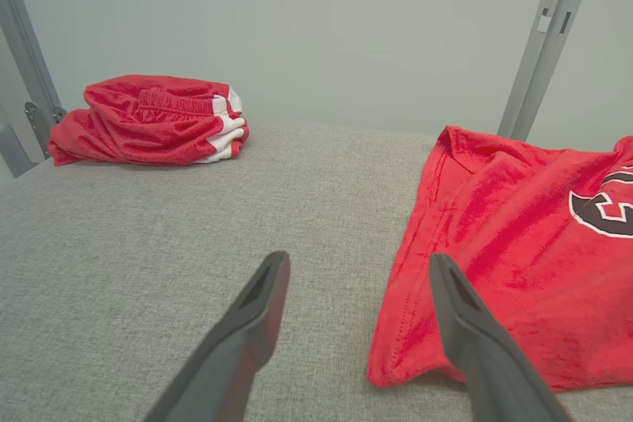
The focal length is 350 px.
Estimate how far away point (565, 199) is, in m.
0.278
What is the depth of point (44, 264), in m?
0.213
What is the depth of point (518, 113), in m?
0.705
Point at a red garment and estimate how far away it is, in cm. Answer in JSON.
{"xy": [157, 120], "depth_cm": 30.9}
